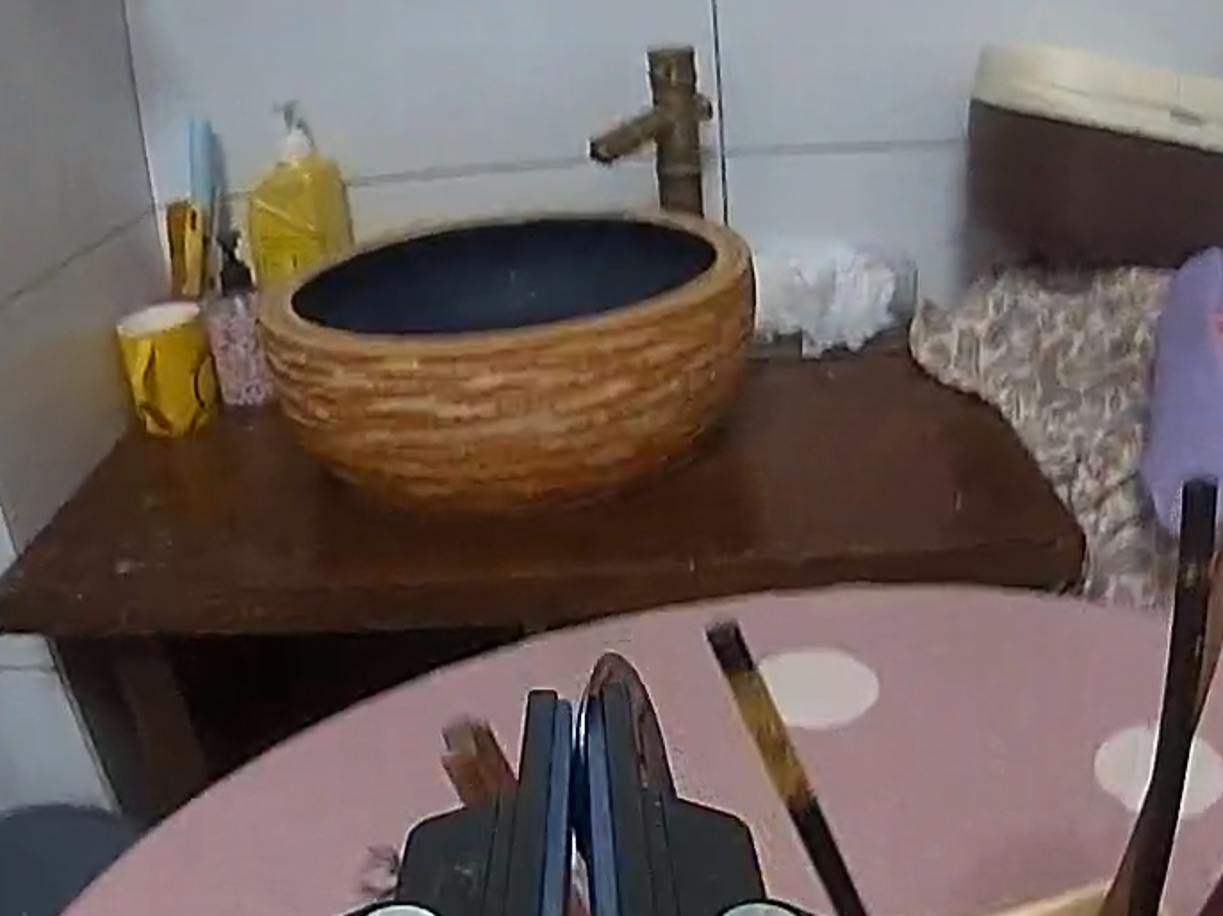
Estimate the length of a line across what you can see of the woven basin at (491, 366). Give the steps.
Physical span ≈ 33.5 cm
Edge pixels: (279, 391), (748, 336)
Apparent span = √((748 − 279)² + (391 − 336)²) = 472 px
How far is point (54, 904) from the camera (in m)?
0.769
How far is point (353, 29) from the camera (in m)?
1.007
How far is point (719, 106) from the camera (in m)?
1.034
